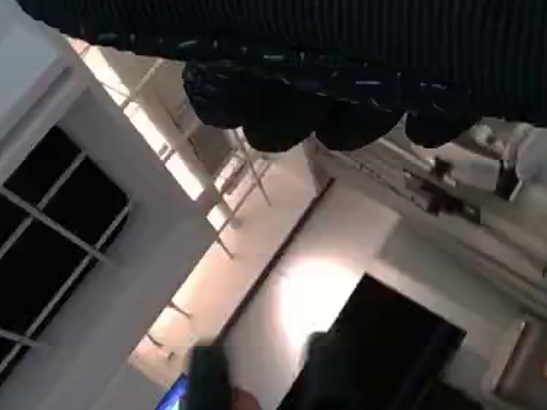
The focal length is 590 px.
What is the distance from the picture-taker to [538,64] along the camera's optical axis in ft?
0.194

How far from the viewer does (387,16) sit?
0.064 metres

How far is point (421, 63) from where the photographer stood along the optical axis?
65mm

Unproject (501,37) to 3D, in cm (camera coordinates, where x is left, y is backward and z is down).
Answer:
(-2.3, -6.0, -1.7)

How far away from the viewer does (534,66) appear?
0.059 m

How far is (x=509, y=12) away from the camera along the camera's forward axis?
0.192 ft

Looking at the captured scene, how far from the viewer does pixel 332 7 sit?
6.6 cm

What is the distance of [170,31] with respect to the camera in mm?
76

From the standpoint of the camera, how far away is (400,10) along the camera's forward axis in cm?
6.3

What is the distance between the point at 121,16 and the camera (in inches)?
3.05
